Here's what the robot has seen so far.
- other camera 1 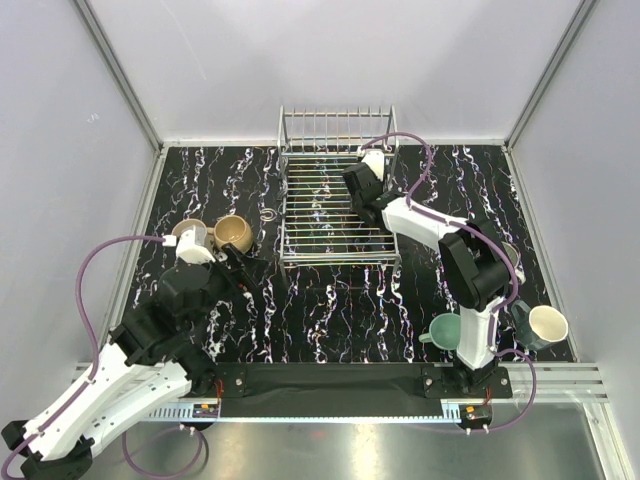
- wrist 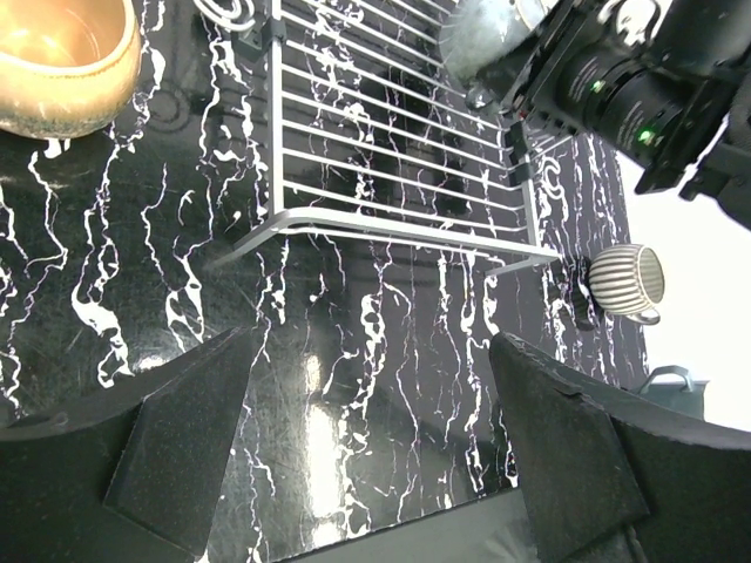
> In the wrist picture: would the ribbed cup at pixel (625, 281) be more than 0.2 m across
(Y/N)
N.
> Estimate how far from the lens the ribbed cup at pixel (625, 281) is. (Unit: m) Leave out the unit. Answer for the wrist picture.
0.611
